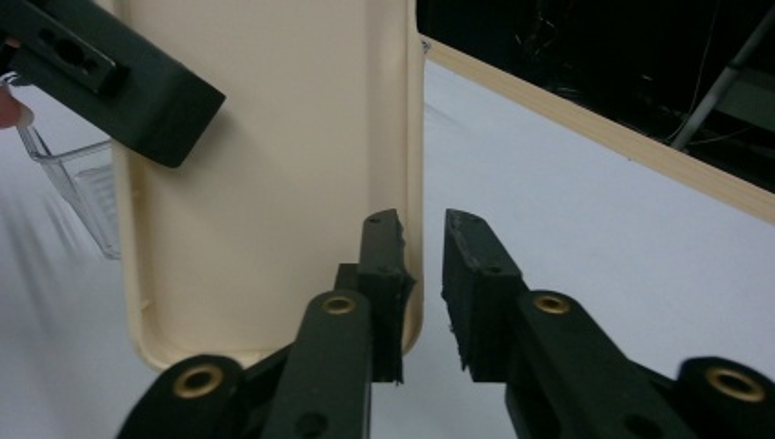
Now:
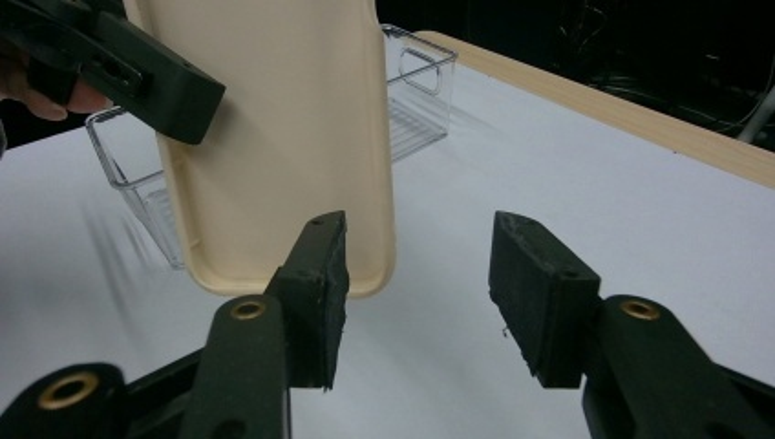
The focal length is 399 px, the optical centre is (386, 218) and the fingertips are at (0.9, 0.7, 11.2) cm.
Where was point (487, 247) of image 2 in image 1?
[440, 245]
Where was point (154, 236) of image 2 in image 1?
[84, 219]
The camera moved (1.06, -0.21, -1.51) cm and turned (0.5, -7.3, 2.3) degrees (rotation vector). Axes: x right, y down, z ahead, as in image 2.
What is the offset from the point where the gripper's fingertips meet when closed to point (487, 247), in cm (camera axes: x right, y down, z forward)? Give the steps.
In image 1: (440, 245)
Lens distortion: small
Without the rotation = (440, 245) rotated by (-0.5, 7.3, -2.3) degrees = (494, 246)
Disparity in x = 494 - 487 = 7 px, too small to triangulate
Depth ~ 26.4 cm
Right of the camera = (x - centre x) * depth / focal length = (487 - 386) * 26.4 / 399 = 6.7 cm
Down from the camera = (y - centre y) * depth / focal length = (247 - 218) * 26.4 / 399 = 1.9 cm
From the fingertips = (right, down, depth) - fingertips = (6.7, 1.9, 26.4) - (0.9, 0.7, 11.2) = (5.8, 1.2, 15.2) cm
Would closing now pinch that exact spot? no
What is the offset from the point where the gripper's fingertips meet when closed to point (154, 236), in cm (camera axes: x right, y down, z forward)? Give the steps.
In image 1: (84, 219)
Lens distortion: small
Without the rotation = (84, 219) rotated by (-0.5, 7.3, -2.3) degrees = (158, 232)
Disparity in x = 158 - 154 = 4 px, too small to triangulate
Depth ~ 24.8 cm
Right of the camera ~ -14.6 cm
Down from the camera ~ 1.1 cm
From the fingertips = (right, down, depth) - fingertips = (-14.6, 1.1, 24.8) - (0.9, 0.7, 11.2) = (-15.5, 0.4, 13.6) cm
Would closing now pinch that exact spot? no
